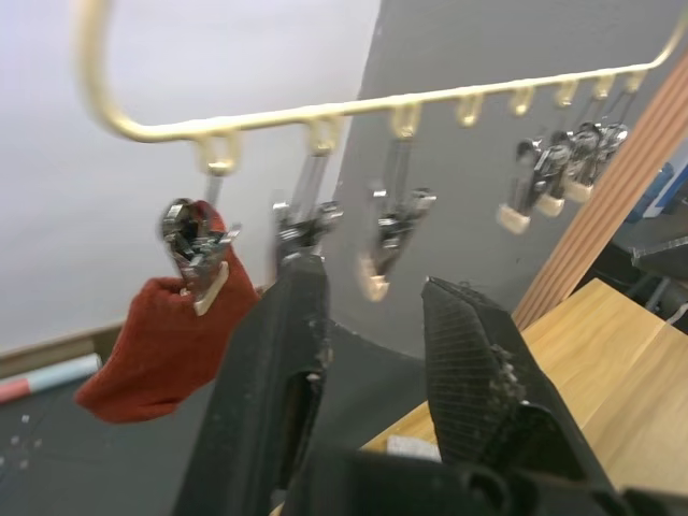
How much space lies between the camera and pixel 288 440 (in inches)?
2.64

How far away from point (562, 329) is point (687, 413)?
117mm

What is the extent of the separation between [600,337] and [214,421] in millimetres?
462

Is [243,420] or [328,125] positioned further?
[328,125]

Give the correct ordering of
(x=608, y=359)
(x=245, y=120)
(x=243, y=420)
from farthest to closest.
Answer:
(x=608, y=359) → (x=245, y=120) → (x=243, y=420)

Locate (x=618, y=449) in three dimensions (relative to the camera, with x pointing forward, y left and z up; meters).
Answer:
(0.331, -0.218, -0.152)

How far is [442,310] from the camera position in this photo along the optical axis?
0.304ft

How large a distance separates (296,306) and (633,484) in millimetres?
361

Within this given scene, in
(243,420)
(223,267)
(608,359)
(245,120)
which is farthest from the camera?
(608,359)

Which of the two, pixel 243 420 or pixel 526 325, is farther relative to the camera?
pixel 526 325

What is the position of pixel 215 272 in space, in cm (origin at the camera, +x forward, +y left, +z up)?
(16.5, 4.9, -0.6)

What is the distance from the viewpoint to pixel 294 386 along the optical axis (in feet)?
0.219

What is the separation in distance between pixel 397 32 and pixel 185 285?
0.855 metres

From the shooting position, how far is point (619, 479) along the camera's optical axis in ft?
1.026

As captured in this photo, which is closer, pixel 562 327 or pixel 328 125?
pixel 328 125

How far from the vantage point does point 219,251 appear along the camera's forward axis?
0.165m

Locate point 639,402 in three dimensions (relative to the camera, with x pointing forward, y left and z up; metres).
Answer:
(0.366, -0.259, -0.127)

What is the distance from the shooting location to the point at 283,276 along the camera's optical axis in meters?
0.087

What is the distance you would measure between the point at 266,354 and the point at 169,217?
0.117 meters

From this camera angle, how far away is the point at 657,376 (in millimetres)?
388

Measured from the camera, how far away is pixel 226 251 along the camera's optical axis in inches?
6.74

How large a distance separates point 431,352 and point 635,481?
1.087ft

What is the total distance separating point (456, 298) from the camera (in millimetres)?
88
